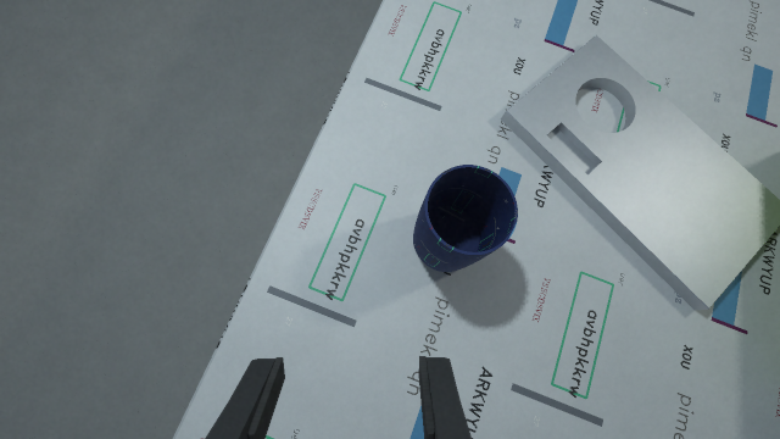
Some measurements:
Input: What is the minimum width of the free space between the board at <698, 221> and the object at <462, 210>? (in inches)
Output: approx. 2.8 inches
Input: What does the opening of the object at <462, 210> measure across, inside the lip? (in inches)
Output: approx. 1.8 inches
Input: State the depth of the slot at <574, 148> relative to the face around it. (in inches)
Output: approx. 0.3 inches
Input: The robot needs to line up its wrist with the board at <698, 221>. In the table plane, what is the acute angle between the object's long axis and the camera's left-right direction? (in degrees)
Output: approx. 48 degrees
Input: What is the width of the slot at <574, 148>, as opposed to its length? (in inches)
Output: approx. 0.6 inches
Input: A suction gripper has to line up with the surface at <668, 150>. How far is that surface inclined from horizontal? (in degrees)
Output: approx. 0 degrees
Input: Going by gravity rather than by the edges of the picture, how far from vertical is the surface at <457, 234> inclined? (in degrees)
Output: approx. 90 degrees
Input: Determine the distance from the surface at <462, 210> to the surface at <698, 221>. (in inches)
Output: approx. 6.4 inches
